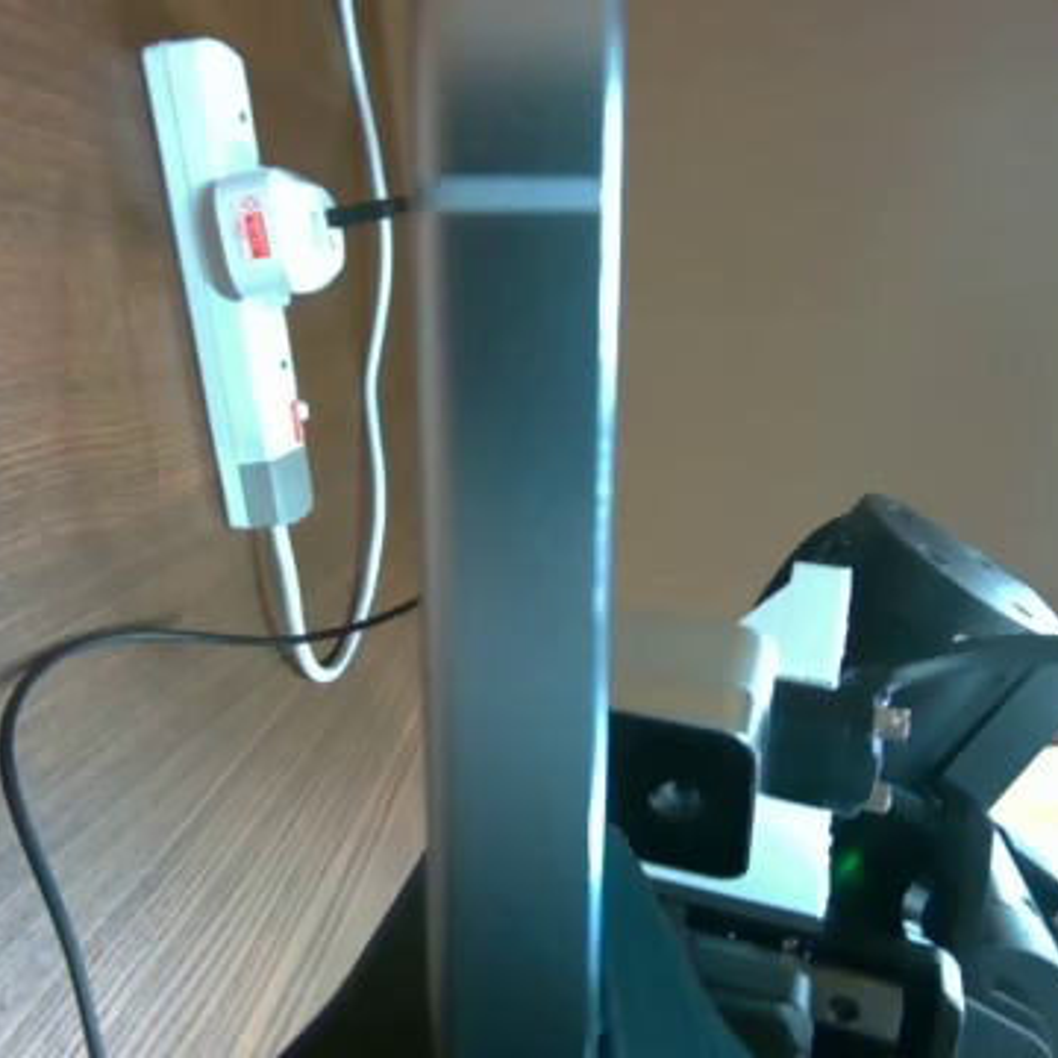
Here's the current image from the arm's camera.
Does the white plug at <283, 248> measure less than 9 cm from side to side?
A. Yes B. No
A. Yes
